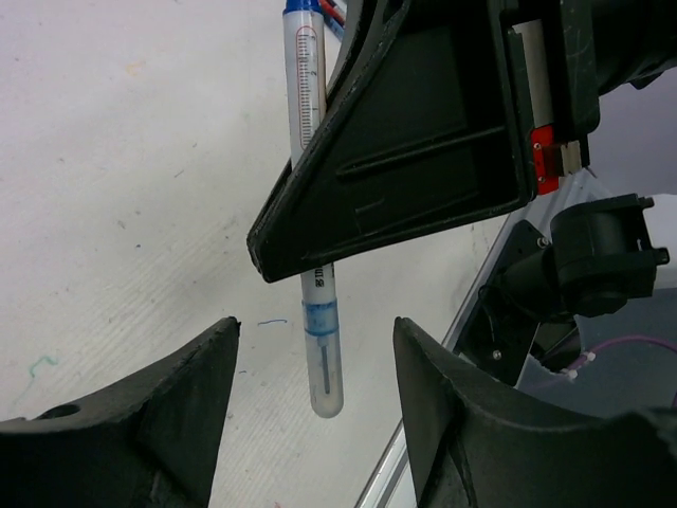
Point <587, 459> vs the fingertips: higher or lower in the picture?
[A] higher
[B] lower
B
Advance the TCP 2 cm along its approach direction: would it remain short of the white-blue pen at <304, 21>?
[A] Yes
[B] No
A
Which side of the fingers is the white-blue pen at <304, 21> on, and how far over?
Left: 0.3 cm.
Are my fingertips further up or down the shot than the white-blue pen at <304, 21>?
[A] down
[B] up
A
